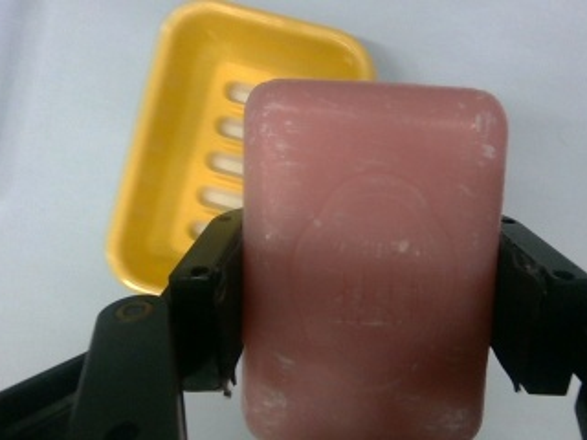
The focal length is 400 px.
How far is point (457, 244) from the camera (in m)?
0.068
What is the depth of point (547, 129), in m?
0.199
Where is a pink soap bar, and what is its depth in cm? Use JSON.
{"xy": [376, 156], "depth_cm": 6.5}
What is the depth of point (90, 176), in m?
0.205
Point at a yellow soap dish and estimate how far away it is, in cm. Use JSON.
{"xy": [233, 46], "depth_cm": 18.1}
